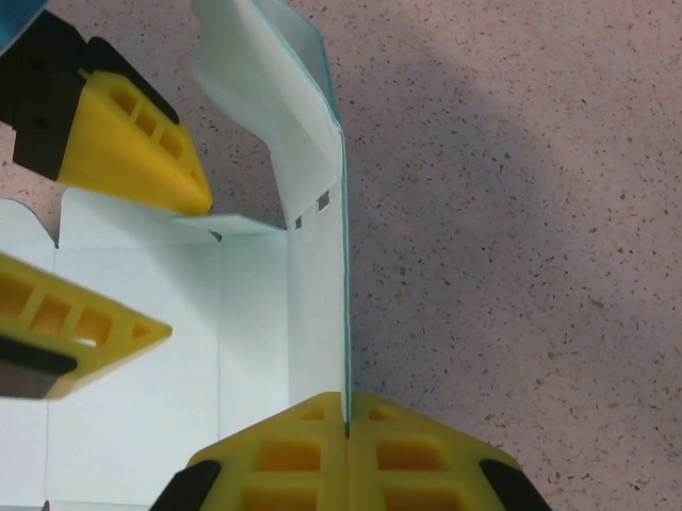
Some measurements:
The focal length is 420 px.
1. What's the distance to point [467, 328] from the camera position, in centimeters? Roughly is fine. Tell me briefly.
From the viewpoint of this photo, point [467, 328] is 25 centimeters away.
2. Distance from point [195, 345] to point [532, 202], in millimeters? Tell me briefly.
A straight line from point [532, 202] to point [195, 345] would be 224 millimeters long.
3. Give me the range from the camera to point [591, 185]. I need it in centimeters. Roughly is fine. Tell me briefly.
The depth of point [591, 185] is 27 centimeters.
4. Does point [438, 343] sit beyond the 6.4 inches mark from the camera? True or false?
true
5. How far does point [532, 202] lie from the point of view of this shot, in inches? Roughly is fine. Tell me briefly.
The distance between the lens and point [532, 202] is 11 inches.
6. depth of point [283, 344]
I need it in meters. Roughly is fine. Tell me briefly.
Point [283, 344] has a depth from the camera of 0.23 meters.
